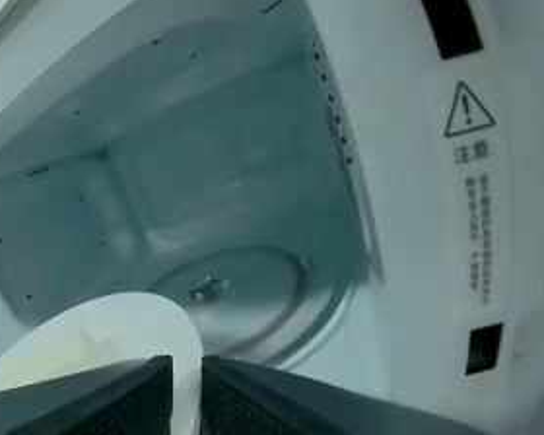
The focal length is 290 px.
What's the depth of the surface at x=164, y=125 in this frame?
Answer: The depth is 0.341 metres.
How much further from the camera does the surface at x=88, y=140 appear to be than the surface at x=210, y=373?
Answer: Just about 0.192 metres.
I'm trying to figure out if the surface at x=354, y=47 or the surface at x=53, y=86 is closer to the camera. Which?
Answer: It's the surface at x=354, y=47.
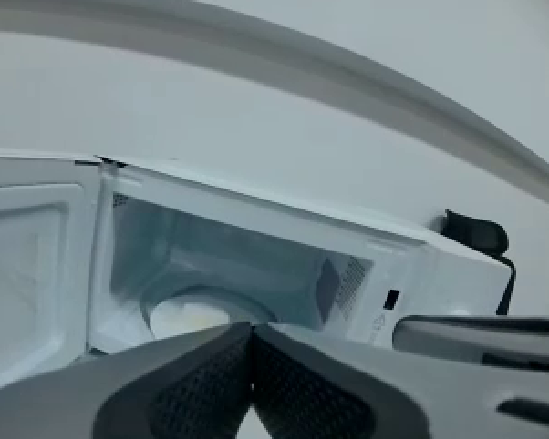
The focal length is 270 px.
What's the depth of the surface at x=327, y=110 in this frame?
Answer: The depth is 0.983 metres.
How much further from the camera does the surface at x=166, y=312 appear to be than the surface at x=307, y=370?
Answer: Just about 0.267 metres.
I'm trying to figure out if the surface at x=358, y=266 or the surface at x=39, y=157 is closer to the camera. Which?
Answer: It's the surface at x=39, y=157.
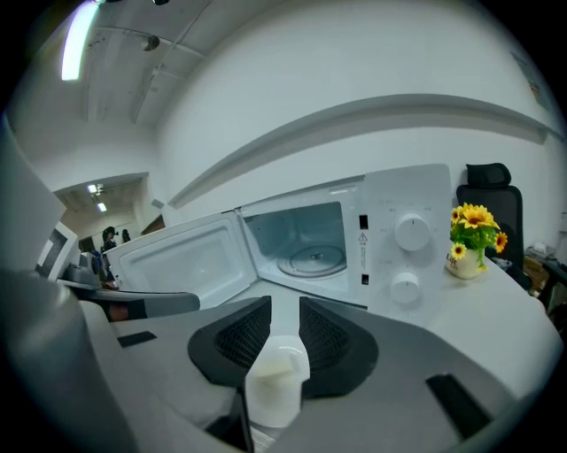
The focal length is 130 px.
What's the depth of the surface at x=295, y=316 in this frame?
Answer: The depth is 0.261 metres.
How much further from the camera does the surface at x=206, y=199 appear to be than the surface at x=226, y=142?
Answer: Just about 0.545 metres.
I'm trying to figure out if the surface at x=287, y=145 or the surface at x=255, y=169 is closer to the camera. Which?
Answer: It's the surface at x=287, y=145.
